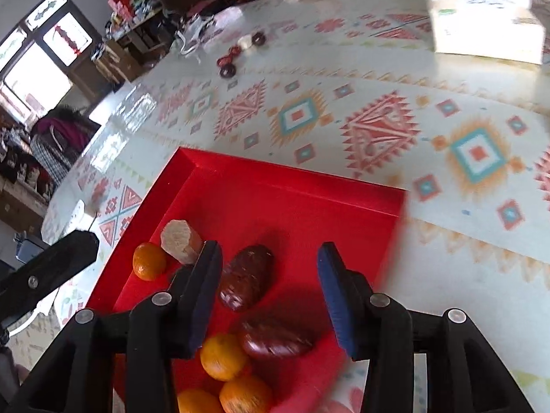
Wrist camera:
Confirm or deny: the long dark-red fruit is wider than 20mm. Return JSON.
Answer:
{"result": true}
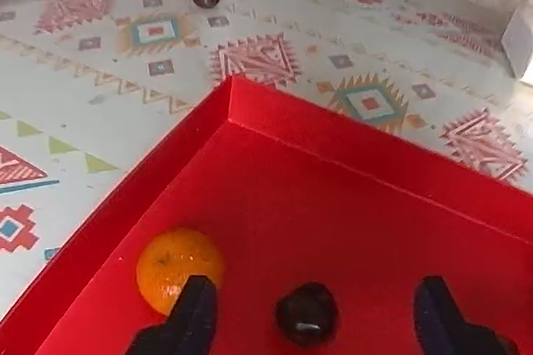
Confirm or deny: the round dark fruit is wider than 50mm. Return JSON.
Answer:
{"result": false}
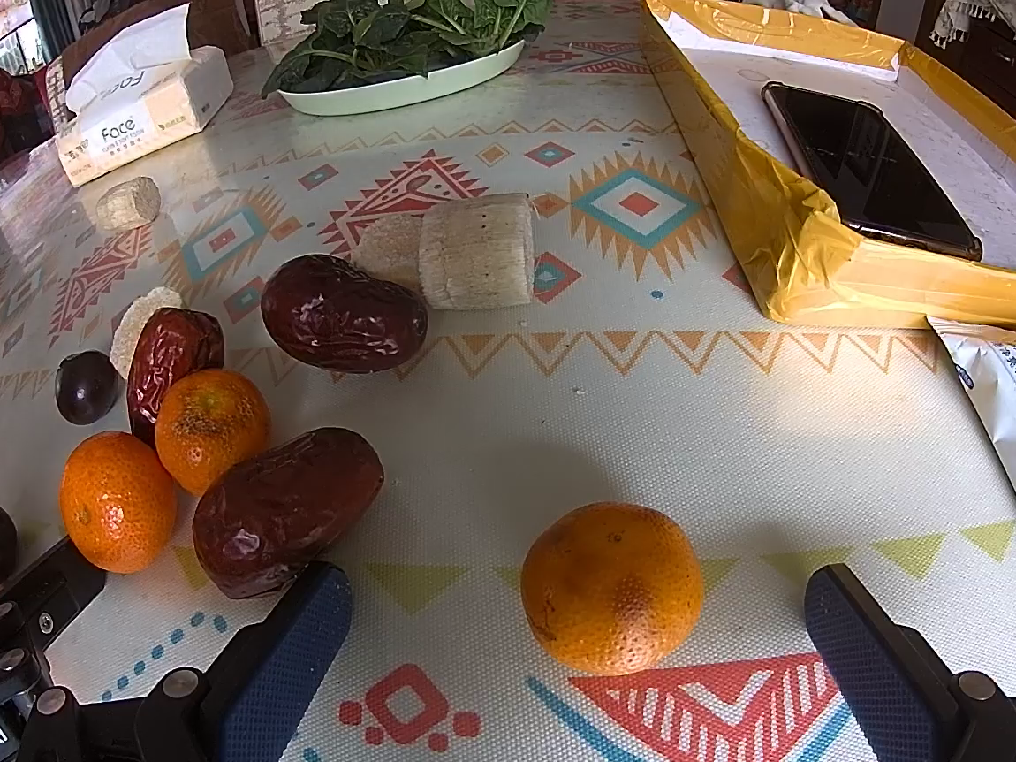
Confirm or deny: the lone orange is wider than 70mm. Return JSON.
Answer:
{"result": false}
